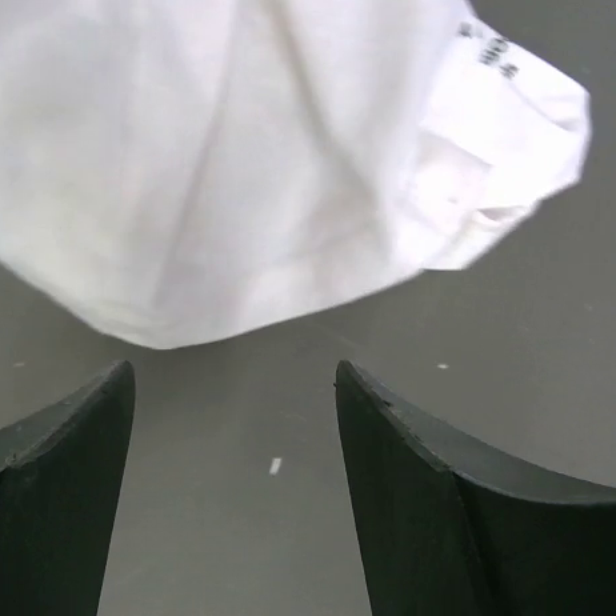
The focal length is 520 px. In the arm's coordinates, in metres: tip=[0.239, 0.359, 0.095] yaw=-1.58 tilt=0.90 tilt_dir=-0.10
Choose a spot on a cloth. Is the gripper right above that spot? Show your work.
Cloth: at (163, 159)
Spot straight below the gripper: (215, 351)
Error right in the image ~ -0.022 m
Error up in the image ~ 0.071 m
Image right, in the arm's axes = (cos(yaw), sin(yaw)) = (cos(-1.58), sin(-1.58)) = (-0.009, -1.000)
Image up, in the arm's axes = (-sin(yaw), cos(yaw)) = (1.000, -0.009)
Move = error right * image right + error up * image up = -0.022 * (-0.009, -1.000) + 0.071 * (1.000, -0.009) = (0.071, 0.021) m
New position = tip + move = (0.239, 0.359) + (0.071, 0.021) = (0.310, 0.380) m
Length of the move = sqrt(0.071**2 + 0.021**2) = 0.074 m
Lined up (within 0.02 m)? 0.074 >= 0.02, so no
